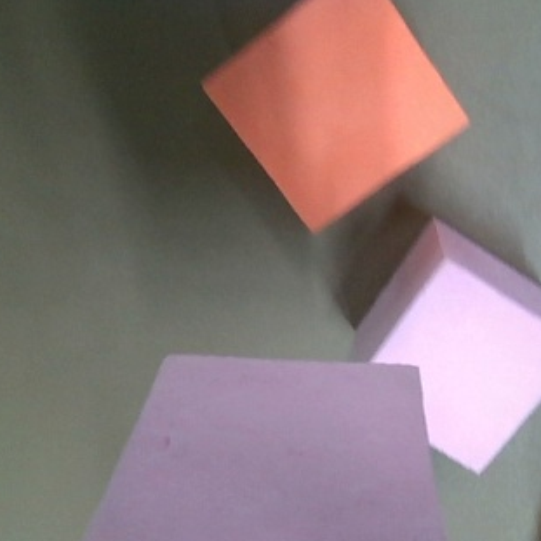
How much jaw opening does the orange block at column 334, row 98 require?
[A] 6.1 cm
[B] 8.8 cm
[A] 6.1 cm
